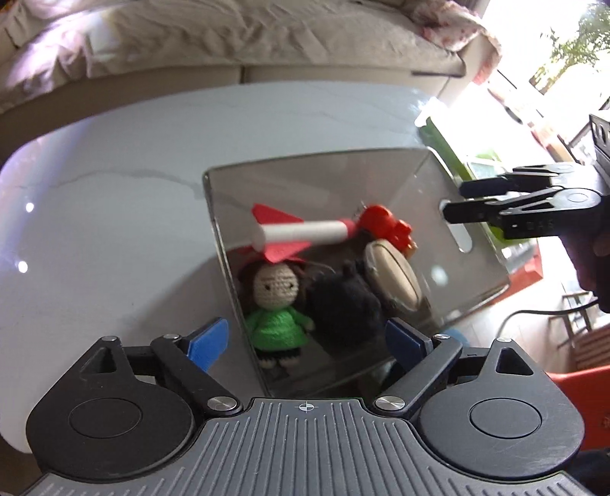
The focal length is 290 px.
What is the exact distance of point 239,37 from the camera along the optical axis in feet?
2.374

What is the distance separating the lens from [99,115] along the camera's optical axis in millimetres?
430

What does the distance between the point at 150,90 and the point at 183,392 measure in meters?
1.013

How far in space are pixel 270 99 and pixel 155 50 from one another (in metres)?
0.509

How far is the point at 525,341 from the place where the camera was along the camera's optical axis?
92.9 cm

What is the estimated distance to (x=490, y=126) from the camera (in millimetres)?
1725

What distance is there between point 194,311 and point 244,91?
0.469 meters

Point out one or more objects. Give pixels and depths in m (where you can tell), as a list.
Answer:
- doll (276, 301)
- white table (114, 214): 0.353 m
- clear box (381, 179)
- rocket (301, 231)

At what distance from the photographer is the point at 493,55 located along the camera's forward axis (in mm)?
1007

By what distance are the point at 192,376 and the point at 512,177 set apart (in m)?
0.329

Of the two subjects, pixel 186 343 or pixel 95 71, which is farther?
pixel 95 71

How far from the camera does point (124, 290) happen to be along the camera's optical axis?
313 millimetres

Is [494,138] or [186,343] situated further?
[494,138]

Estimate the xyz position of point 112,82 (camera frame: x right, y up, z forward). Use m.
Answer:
(-0.622, 0.549, 0.631)

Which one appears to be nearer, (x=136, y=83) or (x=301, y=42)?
(x=136, y=83)

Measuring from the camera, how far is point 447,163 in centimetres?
58.5

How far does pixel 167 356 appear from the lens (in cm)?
8.1

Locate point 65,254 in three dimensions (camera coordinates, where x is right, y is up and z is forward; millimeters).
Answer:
(-352, -2, 307)
